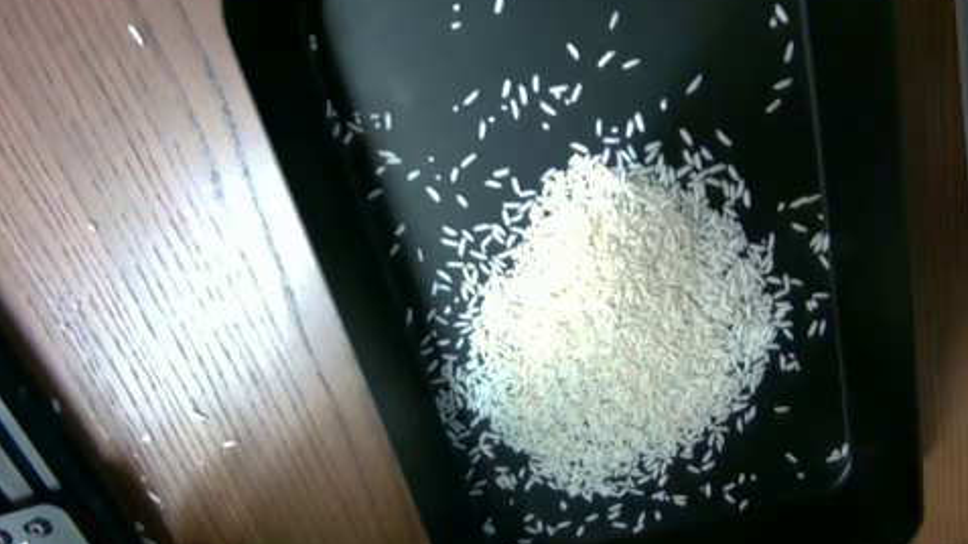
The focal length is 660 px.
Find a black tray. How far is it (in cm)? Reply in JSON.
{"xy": [348, 47], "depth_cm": 22.6}
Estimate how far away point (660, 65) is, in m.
0.226
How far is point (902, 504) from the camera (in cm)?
26.2
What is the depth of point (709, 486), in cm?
29.2
